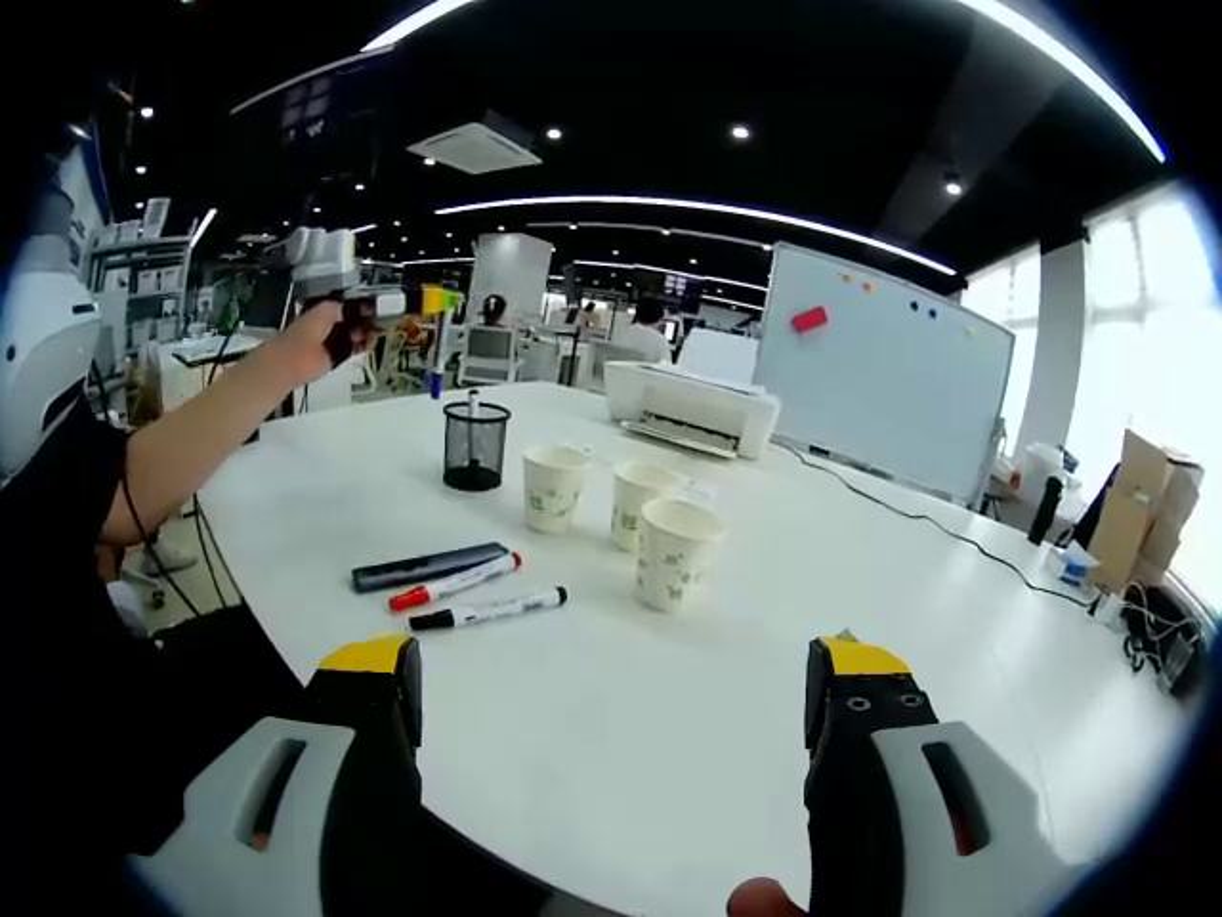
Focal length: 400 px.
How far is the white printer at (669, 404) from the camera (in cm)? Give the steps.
Actual size ≈ 41.1 cm
Edge pixels: (606, 390), (772, 429)
Size in pixels = √((772 - 606)² + (429 - 390)²) = 171 px
Distance from the camera = focal length · actual size / size in pixels = 400 · 41.1 / 171 = 96.1 cm
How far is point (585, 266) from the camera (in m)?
4.975
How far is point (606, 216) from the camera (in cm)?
460.2
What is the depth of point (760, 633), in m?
0.324
